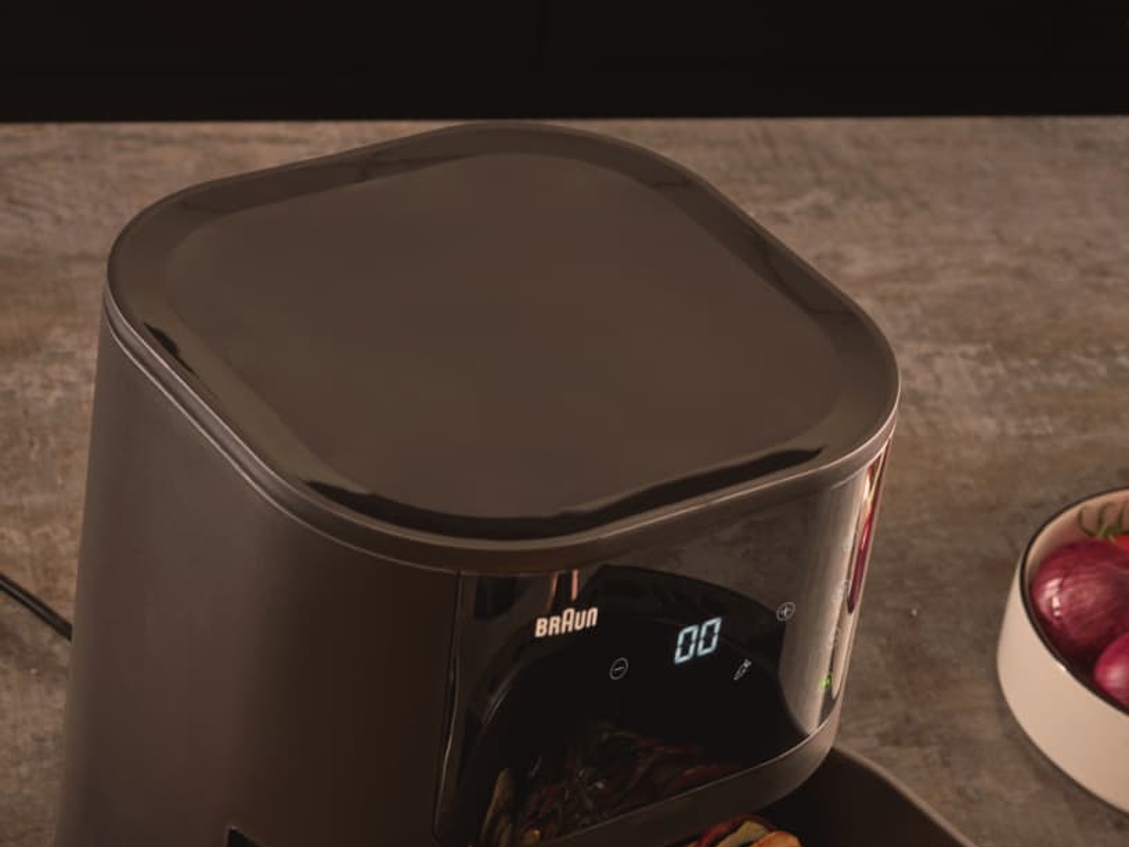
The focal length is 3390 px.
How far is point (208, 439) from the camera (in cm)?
117.5
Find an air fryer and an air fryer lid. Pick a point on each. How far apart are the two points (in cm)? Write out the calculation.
Air fryer: pixel (522, 699), depth ≈ 118.6 cm
Air fryer lid: pixel (500, 332), depth ≈ 122.6 cm
Offset in the image plane ≈ 13.4 cm
Depth offset = 122.6 − 118.6 = 4.0 cm
Straight-line distance = √(offset in the image plane² + depth offset²) = √(13.4² + 4.0²) = 14.0 cm
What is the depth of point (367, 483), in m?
1.151
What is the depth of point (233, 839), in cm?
124.5
